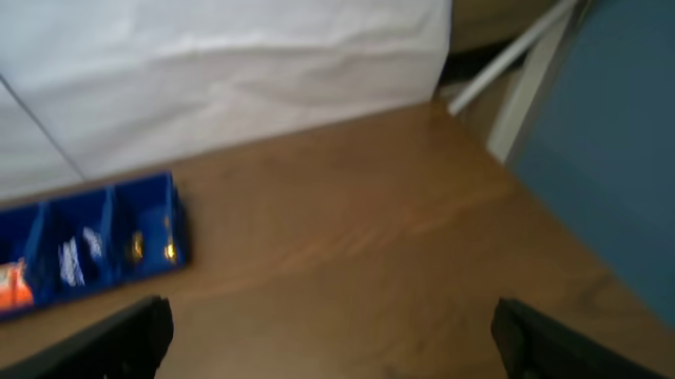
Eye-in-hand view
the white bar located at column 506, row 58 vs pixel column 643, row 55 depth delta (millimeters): 180
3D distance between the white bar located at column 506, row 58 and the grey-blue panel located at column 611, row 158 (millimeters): 368
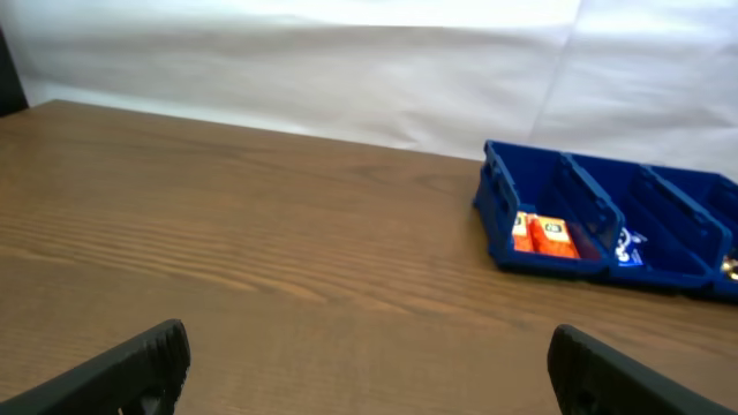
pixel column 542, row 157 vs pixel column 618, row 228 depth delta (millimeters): 108
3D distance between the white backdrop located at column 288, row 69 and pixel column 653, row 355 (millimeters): 544
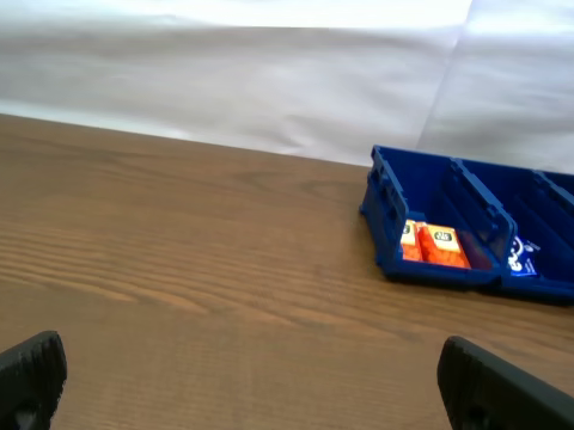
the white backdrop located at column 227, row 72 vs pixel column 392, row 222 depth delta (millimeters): 151
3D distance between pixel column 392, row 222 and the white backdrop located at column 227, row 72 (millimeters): 317
